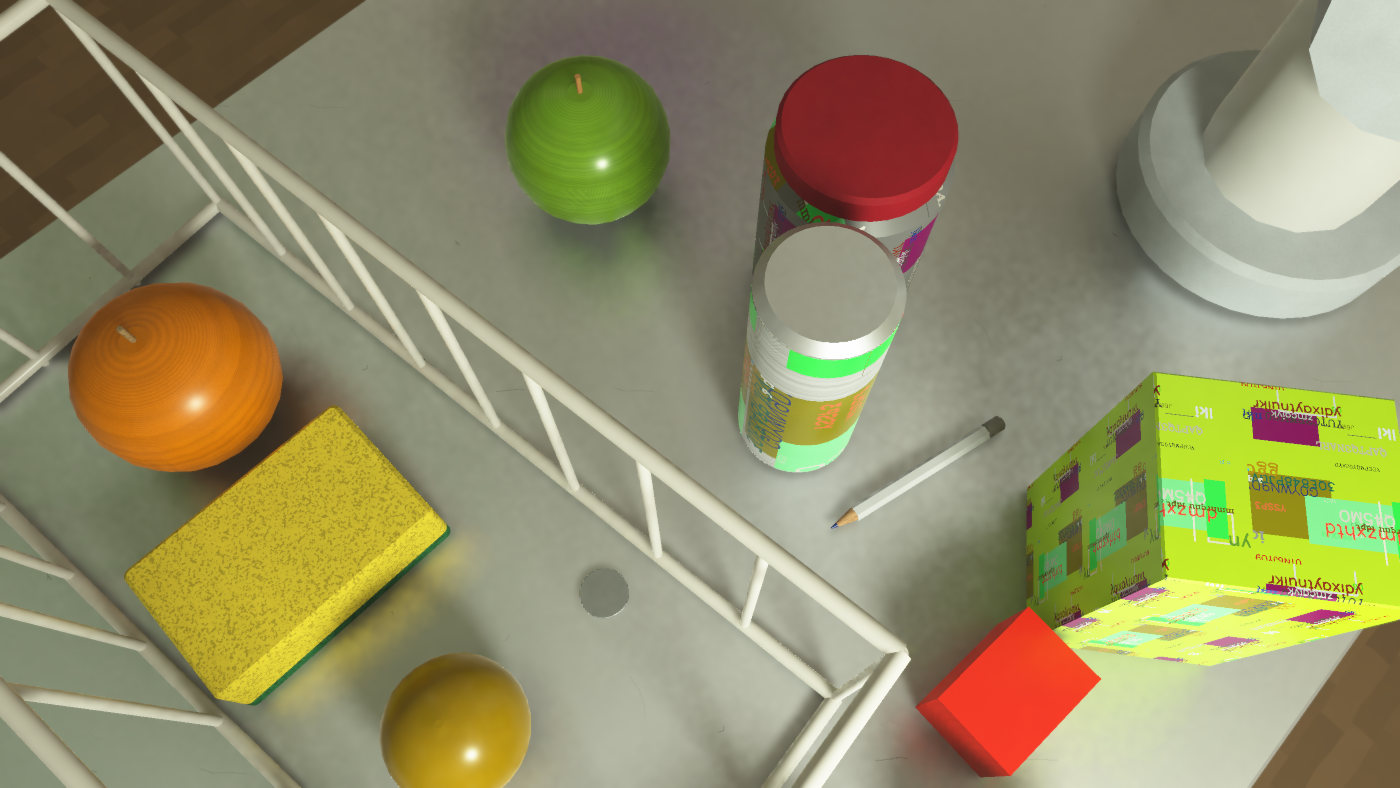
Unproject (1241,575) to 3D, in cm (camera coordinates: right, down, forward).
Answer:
(16.3, 5.5, 29.7)

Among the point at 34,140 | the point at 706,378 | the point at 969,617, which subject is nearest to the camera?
the point at 969,617

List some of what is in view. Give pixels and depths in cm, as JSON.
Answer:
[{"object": "box", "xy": [1219, 522], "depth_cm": 30.3}, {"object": "sponge", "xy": [285, 558], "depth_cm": 40.0}]

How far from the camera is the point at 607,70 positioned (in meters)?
0.45

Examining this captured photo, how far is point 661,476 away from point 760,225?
17.1 cm

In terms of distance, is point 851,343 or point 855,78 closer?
point 851,343

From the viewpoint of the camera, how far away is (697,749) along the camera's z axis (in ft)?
1.33

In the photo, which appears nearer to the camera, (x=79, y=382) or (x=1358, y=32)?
(x=1358, y=32)

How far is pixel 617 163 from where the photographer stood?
1.452 feet

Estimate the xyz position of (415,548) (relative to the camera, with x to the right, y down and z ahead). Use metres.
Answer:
(-0.121, 0.066, 0.419)

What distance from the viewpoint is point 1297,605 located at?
0.999ft

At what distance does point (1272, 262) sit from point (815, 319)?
25.7 centimetres

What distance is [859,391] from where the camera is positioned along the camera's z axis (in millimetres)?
368

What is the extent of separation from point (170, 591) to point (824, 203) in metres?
0.30

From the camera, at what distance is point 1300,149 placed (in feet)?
1.37

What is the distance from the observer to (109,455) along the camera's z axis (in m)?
0.45

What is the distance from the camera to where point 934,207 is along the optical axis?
0.38m

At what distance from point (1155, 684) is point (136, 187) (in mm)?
540
